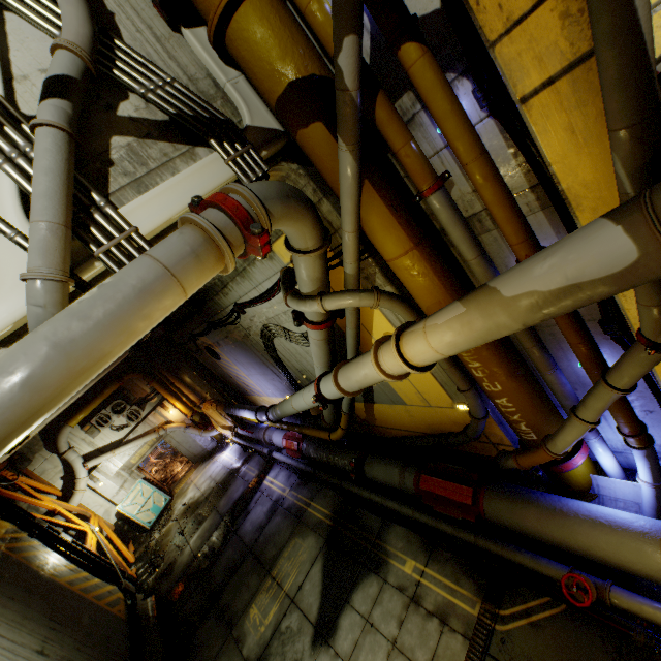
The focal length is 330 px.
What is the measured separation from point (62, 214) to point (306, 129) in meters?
2.47

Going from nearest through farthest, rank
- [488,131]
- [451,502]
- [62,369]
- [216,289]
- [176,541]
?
[62,369] < [488,131] < [451,502] < [216,289] < [176,541]

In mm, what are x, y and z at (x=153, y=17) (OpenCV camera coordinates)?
(-1872, -3312, 3492)

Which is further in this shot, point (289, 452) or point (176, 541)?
point (176, 541)

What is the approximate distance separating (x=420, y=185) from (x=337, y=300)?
5.93ft

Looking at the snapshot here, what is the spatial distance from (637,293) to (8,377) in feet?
15.4

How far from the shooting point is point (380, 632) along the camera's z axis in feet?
20.2

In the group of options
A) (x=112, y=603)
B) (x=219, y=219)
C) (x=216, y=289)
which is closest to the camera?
(x=219, y=219)

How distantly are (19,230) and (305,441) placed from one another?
406 inches

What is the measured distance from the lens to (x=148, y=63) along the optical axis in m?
3.26

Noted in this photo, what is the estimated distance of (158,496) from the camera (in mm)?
17578

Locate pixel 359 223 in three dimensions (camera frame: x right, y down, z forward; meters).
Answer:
(0.36, -1.33, 4.10)

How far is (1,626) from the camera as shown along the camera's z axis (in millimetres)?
7051

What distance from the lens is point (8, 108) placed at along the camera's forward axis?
8.57ft

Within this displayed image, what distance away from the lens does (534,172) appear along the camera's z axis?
3227 mm

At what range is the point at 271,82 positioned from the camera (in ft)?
11.3

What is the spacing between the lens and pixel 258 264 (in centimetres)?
676

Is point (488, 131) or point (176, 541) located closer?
point (488, 131)

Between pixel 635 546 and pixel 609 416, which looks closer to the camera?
pixel 635 546

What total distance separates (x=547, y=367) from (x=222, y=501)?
14.0 metres

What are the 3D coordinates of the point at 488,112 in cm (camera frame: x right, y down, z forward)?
(148, -205, 310)

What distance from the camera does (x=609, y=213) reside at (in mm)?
2010

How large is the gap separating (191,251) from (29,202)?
4.45 feet
